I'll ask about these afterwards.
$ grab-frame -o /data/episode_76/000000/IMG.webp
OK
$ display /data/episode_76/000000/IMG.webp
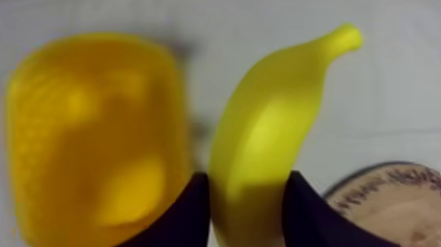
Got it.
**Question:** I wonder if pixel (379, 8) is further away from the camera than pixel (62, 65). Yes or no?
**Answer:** Yes

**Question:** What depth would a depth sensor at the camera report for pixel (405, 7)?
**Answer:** 15.7in

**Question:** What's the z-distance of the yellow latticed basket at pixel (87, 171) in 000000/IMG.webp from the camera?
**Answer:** 14.2in

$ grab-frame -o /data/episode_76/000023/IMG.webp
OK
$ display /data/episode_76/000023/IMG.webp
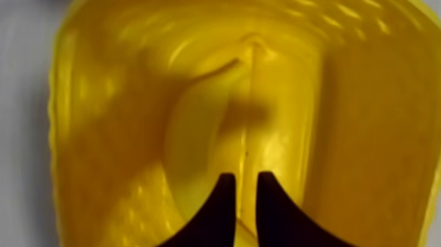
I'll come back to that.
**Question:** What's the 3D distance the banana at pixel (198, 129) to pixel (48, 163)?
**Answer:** 5.4in

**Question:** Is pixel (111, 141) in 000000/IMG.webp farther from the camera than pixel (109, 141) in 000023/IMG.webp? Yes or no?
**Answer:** Yes

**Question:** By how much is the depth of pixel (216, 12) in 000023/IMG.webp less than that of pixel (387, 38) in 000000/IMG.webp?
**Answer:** 7.8in

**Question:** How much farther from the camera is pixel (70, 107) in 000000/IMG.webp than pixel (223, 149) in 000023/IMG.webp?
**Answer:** 5.5in

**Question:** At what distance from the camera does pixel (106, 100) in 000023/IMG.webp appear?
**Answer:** 6.8in

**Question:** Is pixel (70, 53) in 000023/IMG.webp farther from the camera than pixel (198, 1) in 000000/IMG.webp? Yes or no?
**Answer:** No

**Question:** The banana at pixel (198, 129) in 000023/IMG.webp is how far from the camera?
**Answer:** 8.7in

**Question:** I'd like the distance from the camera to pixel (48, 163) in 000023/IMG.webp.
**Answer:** 9.6in

